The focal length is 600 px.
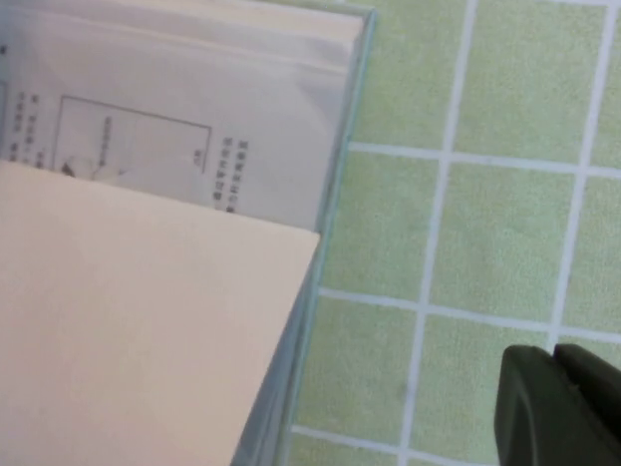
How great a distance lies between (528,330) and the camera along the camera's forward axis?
0.198m

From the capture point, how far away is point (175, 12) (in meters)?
0.206

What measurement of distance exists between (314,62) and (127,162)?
73mm

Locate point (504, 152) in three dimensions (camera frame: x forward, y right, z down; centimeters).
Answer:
(19.6, 6.3, -2.6)

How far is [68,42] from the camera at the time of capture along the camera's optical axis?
20.9cm

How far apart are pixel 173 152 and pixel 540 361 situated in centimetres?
14.3

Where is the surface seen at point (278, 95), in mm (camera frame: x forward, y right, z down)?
(199, -10, -45)

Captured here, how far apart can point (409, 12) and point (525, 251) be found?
87mm

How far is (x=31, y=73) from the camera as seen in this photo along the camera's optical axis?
0.700 ft

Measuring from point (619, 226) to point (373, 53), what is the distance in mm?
96

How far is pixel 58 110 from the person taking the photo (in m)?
0.212

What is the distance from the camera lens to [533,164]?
0.637ft

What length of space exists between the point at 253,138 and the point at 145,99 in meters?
0.040

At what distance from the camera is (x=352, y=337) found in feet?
0.689

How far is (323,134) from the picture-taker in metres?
0.198

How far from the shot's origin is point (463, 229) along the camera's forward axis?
20.0cm

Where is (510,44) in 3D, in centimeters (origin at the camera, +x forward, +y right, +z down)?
(19.4, 6.4, -6.0)

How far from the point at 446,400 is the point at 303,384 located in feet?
0.163
